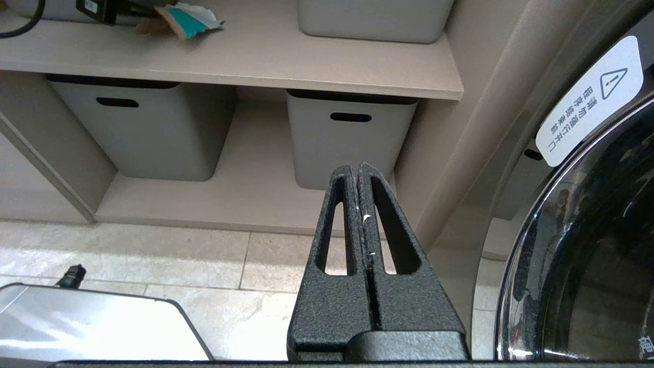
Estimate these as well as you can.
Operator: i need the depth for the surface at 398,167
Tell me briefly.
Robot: Relative to the camera, the surface at 398,167 sits at a depth of 0.863 m.
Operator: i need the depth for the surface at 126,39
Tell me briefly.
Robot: Relative to the camera, the surface at 126,39 sits at a depth of 0.523 m.
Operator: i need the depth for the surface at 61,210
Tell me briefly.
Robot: Relative to the camera, the surface at 61,210 sits at a depth of 0.739 m.
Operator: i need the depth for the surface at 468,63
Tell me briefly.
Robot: Relative to the camera, the surface at 468,63 sits at a depth of 0.491 m.
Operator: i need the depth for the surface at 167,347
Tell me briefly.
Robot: Relative to the camera, the surface at 167,347 sits at a depth of 0.439 m.
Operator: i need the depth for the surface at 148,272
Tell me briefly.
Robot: Relative to the camera, the surface at 148,272 sits at a depth of 0.763 m.
